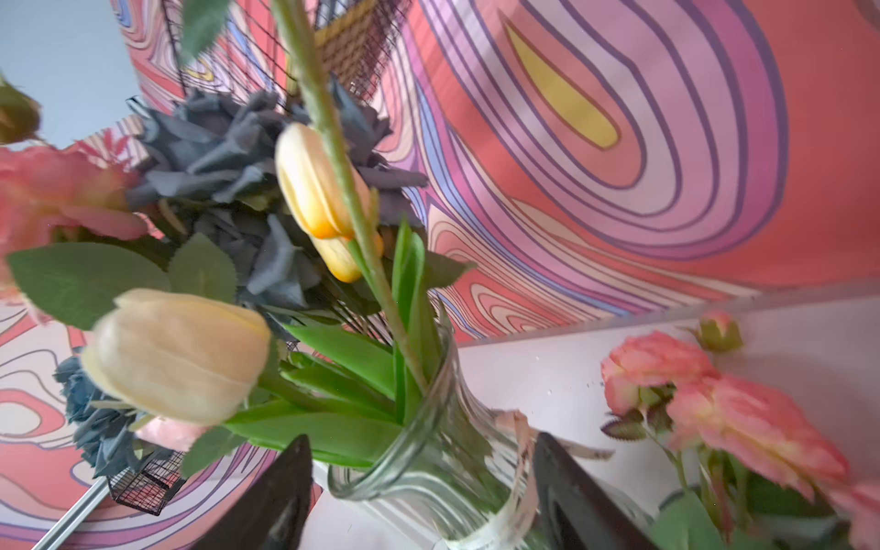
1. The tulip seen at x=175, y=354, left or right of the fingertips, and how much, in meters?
0.072 left
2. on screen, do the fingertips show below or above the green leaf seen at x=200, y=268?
below
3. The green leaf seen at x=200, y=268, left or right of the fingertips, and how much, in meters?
0.115 left
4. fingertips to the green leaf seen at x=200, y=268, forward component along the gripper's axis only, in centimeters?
7.8
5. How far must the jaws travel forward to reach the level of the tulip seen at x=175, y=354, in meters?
0.006
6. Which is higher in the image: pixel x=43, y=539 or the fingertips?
the fingertips
